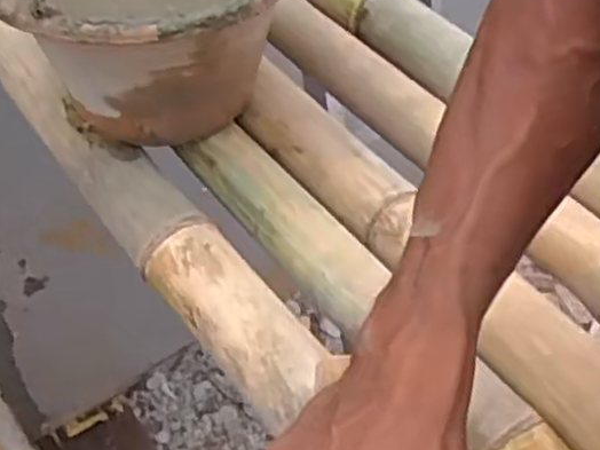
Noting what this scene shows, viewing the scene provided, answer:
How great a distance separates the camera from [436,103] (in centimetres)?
67.4

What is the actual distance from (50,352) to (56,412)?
284 mm

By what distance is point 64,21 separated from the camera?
508mm

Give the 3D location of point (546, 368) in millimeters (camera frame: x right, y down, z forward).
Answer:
(158, 91, 537)

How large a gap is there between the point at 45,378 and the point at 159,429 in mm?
428

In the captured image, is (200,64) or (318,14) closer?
(200,64)

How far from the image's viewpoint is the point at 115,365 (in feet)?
8.61

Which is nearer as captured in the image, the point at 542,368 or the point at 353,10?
the point at 542,368

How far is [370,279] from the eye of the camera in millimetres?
584

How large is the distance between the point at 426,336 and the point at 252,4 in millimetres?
272

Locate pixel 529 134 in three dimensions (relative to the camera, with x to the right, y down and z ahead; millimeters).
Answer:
(97, -39, 348)

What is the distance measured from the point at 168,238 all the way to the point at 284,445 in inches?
9.90

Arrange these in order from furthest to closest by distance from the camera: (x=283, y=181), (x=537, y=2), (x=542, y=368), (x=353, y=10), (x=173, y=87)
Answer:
(x=353, y=10) → (x=283, y=181) → (x=173, y=87) → (x=542, y=368) → (x=537, y=2)

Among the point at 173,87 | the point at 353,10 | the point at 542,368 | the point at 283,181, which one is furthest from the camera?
the point at 353,10

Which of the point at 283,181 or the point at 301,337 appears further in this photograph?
the point at 283,181

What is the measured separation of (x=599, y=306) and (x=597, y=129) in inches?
9.31

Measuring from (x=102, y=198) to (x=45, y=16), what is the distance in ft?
0.55

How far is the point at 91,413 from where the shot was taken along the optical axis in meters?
2.65

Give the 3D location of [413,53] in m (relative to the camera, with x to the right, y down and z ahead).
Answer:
(0.101, -0.152, 0.719)

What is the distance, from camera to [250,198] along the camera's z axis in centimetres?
65.1

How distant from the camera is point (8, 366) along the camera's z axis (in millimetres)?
2285

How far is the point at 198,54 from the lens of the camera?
0.56 meters

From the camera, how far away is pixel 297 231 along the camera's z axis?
2.025 feet
